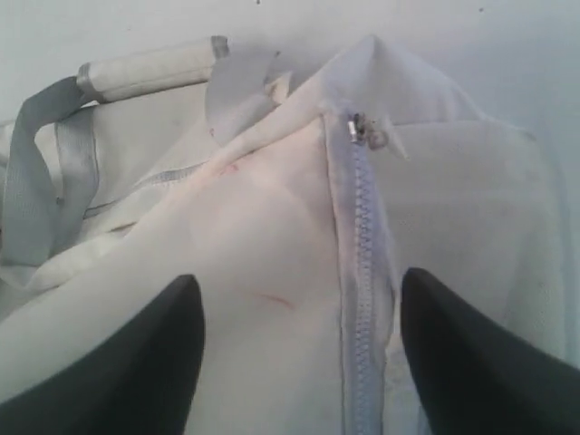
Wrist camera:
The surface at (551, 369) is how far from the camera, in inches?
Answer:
About 2.8 in
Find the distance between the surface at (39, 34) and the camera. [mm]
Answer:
About 435 mm
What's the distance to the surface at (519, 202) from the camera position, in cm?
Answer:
About 25.7 cm
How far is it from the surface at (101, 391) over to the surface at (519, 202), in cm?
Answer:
About 24.8 cm
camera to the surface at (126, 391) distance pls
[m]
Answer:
About 0.073 m
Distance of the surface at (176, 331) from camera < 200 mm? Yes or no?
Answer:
Yes
